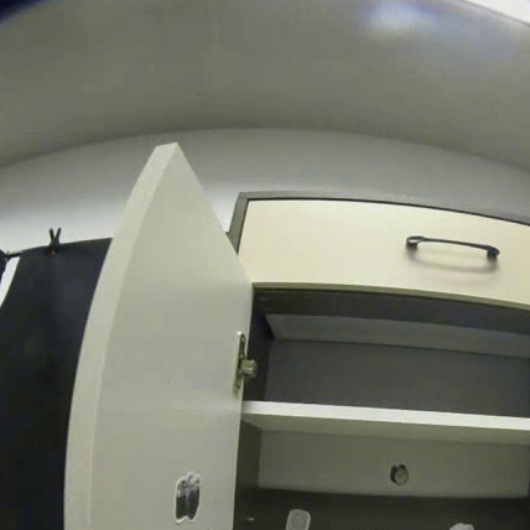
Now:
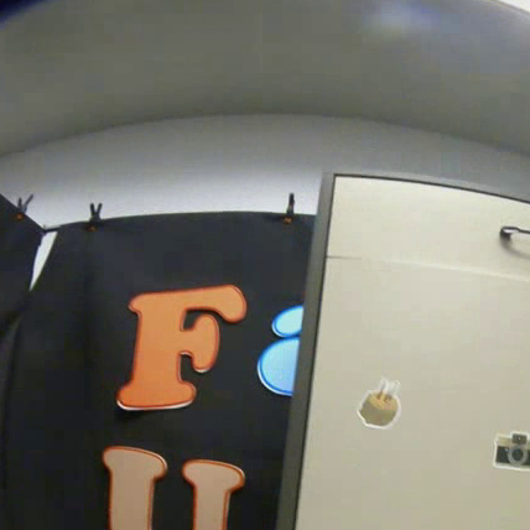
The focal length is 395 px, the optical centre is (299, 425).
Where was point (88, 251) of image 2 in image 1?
[49, 276]
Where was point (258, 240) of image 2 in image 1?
hidden
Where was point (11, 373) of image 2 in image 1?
out of view
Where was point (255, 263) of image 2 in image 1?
hidden
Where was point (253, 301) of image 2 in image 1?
hidden
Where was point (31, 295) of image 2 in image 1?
out of view
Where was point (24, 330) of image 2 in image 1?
out of view
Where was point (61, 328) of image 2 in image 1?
[26, 351]
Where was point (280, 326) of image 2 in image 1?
hidden
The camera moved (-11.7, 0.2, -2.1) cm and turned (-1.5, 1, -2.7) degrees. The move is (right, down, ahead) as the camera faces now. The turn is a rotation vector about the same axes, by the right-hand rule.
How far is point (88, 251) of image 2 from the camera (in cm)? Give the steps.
In image 1: (49, 276)
Lens distortion: too large to triangulate
Depth: about 88.8 cm
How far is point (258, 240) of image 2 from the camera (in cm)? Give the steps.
In image 1: hidden, so can't triangulate
Depth: about 89.9 cm
